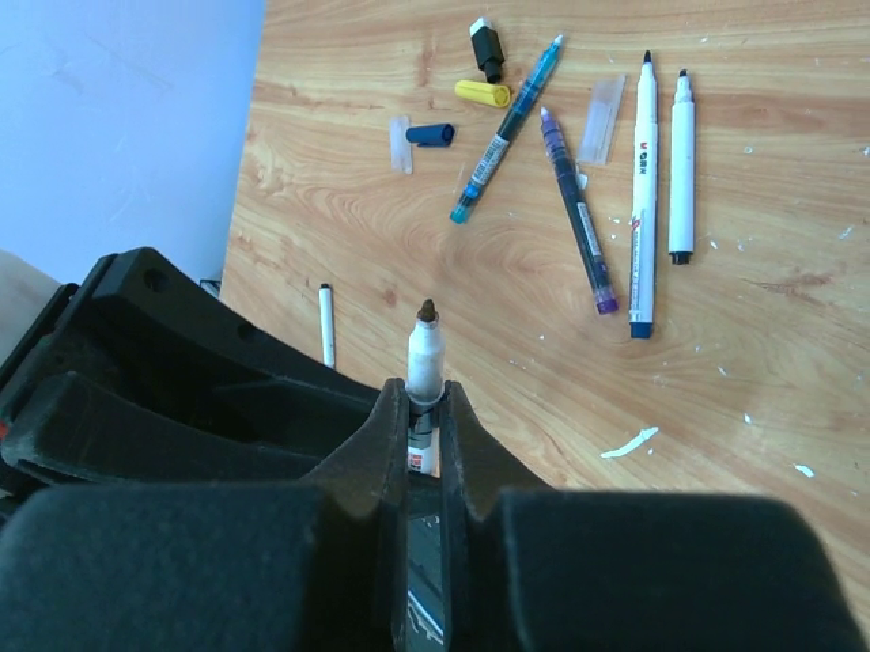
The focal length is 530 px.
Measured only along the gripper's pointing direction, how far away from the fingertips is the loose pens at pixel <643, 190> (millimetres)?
122 millimetres.

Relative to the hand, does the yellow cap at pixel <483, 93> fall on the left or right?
Right.

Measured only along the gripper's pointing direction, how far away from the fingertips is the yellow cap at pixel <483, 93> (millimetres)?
230 millimetres.

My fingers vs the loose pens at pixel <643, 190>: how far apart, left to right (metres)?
0.104 metres to the right.

